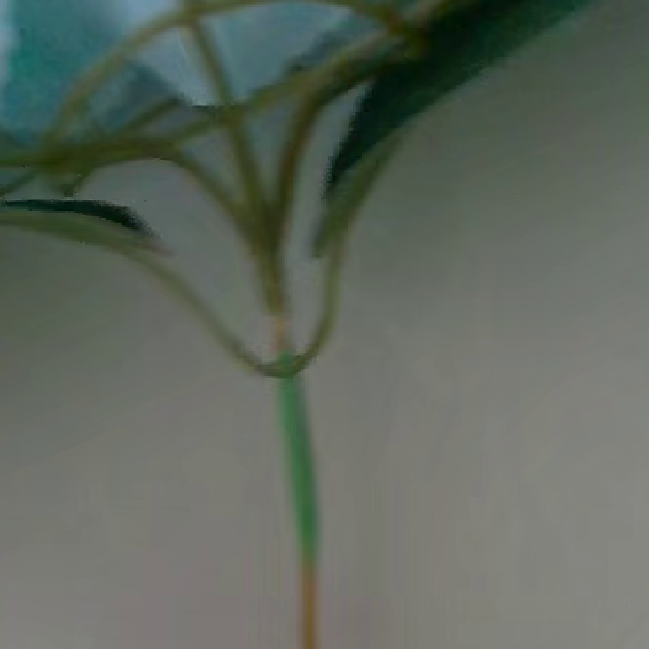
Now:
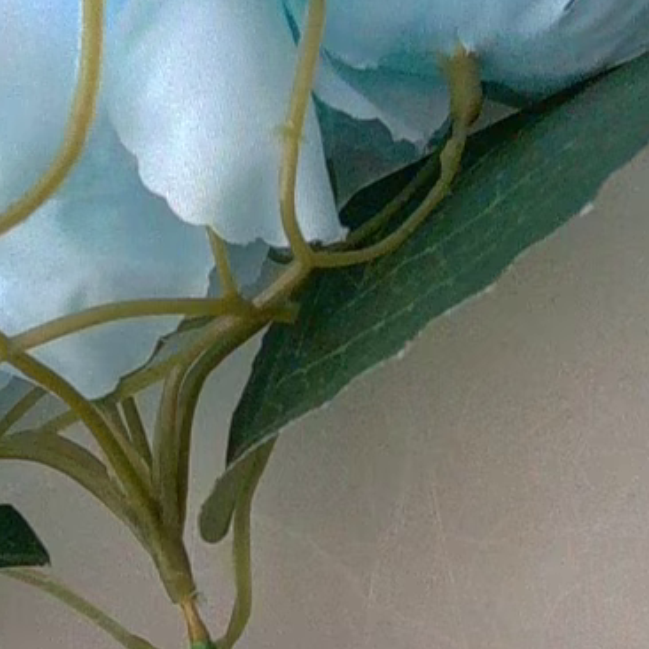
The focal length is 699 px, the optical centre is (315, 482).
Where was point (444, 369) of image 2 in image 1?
[514, 164]
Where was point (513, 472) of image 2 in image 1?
[559, 269]
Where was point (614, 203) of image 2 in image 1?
out of view
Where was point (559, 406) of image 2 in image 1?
[610, 216]
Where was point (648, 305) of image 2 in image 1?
out of view
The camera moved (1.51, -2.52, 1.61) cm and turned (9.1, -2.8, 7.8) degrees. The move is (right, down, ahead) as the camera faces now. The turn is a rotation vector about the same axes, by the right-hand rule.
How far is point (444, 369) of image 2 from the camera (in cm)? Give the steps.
Same point in image 1: (514, 164)
Lens distortion: small
Without the rotation = (514, 164) rotated by (-9.1, 2.8, -7.8) degrees = (502, 262)
Disparity in y = 262 - 369 = -107 px
Pixels from centre = 262 - 482 = -220 px
Depth = (focal length · move down - pixels from centre · move ahead) / disparity = (699 · (-2.52) - (-220) · 1.61) / (-107) = (-1761.48 - (-354.2)) / (-107) = -1407.28 / (-107) = 13.2 cm
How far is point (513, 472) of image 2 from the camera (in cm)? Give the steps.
Same point in image 1: (559, 269)
Lens distortion: small
Without the rotation = (559, 269) rotated by (-9.1, 2.8, -7.8) degrees = (564, 350)
Disparity in y = 350 - 472 = -122 px
Pixels from centre = 350 - 482 = -132 px
Depth = (focal length · move down - pixels from centre · move ahead) / disparity = (699 · (-2.52) - (-132) · 1.61) / (-122) = (-1761.48 - (-212.52)) / (-122) = -1548.96 / (-122) = 12.7 cm
